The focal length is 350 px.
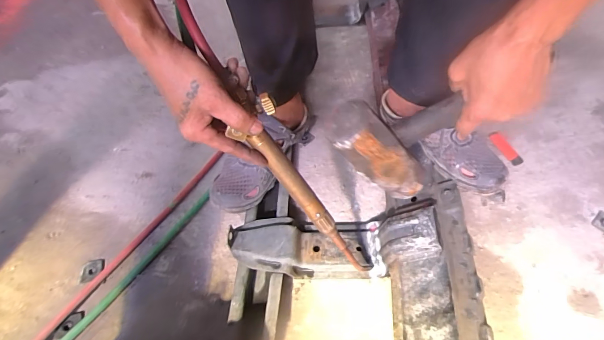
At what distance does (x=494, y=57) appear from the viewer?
0.331m

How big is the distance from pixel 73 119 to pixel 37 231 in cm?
27.3

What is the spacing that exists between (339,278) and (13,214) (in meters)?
0.610

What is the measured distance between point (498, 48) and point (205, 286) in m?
0.533

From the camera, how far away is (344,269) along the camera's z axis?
55.8cm

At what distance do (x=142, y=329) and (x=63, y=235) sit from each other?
23.7 centimetres

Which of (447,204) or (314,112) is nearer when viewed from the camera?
(447,204)

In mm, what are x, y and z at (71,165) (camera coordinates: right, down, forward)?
(-459, -10, 742)

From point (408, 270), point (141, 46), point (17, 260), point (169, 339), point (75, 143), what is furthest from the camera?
point (75, 143)

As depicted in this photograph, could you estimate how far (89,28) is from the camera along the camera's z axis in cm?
101.4

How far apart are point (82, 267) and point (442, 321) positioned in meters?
0.572

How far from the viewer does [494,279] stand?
1.757 feet

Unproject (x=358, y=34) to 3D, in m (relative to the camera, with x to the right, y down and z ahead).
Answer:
(0.149, -0.353, 0.888)

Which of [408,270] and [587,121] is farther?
[587,121]

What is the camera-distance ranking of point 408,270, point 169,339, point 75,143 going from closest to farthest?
point 408,270 < point 169,339 < point 75,143

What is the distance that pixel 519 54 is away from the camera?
1.057ft

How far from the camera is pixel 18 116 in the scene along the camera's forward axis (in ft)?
2.700

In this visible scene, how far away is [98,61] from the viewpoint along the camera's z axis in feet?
3.078

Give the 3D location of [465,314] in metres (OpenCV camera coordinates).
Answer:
(0.208, 0.183, 0.426)

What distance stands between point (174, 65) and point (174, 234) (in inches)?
14.86

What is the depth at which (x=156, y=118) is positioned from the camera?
805 mm

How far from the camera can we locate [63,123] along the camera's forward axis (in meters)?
0.810

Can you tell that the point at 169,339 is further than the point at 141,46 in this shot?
Yes
